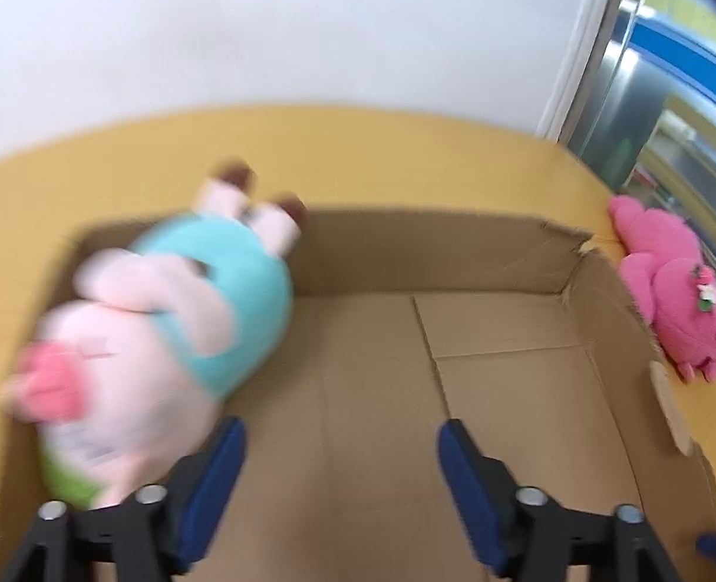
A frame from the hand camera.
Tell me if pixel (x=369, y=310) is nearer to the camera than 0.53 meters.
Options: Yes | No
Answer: Yes
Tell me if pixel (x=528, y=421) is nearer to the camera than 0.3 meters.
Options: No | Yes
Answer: Yes
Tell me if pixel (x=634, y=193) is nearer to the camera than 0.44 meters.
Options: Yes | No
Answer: No
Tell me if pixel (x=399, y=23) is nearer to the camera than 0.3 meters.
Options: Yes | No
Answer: No
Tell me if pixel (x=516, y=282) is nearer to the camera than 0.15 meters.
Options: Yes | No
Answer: No
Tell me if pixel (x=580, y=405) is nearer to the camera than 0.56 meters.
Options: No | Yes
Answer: Yes
